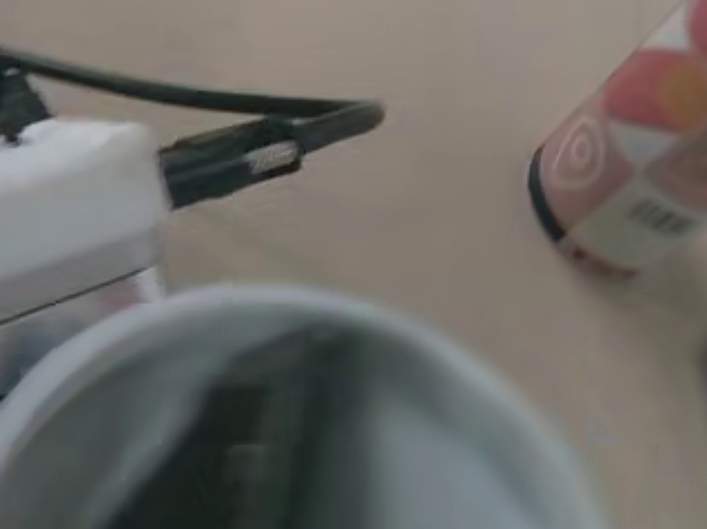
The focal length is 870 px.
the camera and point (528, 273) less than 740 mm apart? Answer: Yes
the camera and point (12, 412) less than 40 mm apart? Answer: No
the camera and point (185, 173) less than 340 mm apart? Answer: Yes
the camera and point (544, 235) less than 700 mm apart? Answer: Yes
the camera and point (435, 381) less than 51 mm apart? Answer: No
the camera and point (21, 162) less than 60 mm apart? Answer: No
